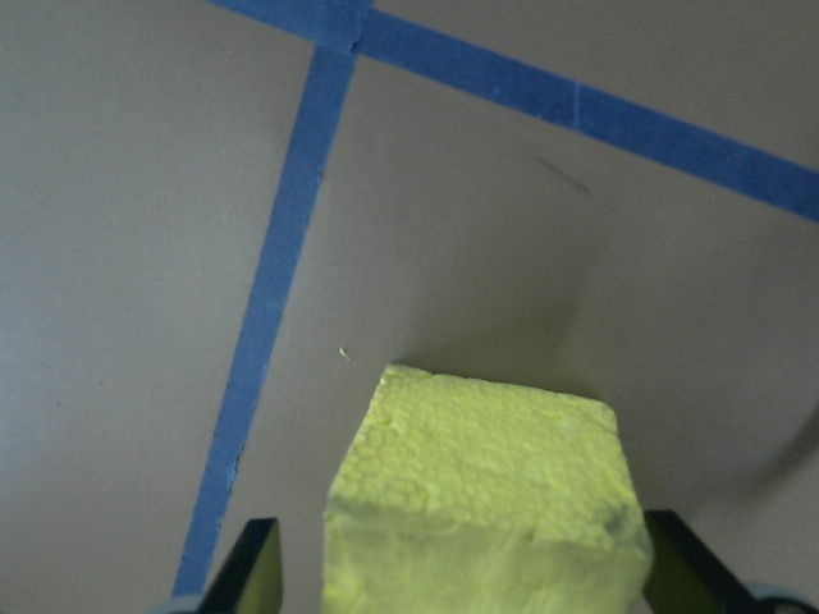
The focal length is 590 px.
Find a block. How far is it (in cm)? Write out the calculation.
Location: (484, 499)
Edge pixels: (330, 489), (632, 489)
Apparent size = 632 − 330 = 302 px
Actual size ≈ 5.9 cm
Distance from the camera = focal length × actual size ÷ apparent size = 590 × 5.9 ÷ 302 = 11.5 cm
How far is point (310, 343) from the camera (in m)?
0.16
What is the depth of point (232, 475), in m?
0.18
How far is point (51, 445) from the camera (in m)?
0.19
